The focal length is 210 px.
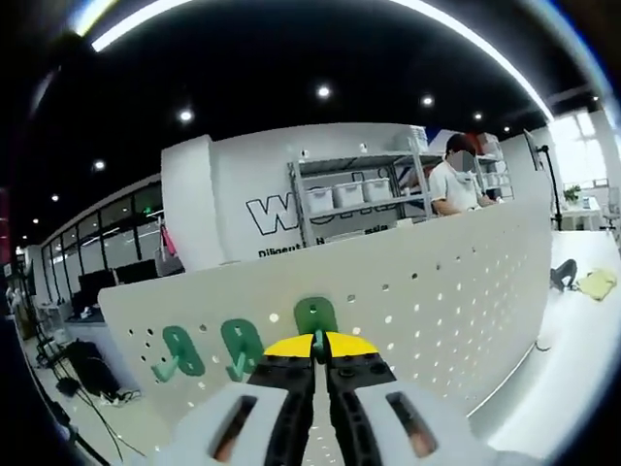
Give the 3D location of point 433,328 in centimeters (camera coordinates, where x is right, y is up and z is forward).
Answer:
(10.2, -7.8, 14.3)

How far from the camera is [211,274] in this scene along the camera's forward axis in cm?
11.4

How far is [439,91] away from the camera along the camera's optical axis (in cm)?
221.0

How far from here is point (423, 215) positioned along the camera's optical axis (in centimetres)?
281.4

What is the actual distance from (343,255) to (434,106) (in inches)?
156.15

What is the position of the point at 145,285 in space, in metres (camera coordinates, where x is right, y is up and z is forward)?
(-0.120, -0.034, 0.105)

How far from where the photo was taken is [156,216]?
102.25 inches

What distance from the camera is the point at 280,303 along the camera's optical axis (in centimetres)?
12.2

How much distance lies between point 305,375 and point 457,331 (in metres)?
0.17

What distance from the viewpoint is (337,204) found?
211.2 centimetres

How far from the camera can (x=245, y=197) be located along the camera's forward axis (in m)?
2.43

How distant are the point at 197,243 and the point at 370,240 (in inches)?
93.42

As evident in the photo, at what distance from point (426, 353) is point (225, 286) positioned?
0.575 ft

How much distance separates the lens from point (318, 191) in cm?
201.7

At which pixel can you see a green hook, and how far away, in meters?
(315, 317), 0.121 meters

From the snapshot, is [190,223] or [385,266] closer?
[385,266]

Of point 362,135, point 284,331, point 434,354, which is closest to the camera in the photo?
point 284,331

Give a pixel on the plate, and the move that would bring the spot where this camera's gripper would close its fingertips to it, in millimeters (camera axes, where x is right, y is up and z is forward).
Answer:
[437, 291], offset (102, 7, 18)

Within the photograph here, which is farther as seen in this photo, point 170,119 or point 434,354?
point 170,119
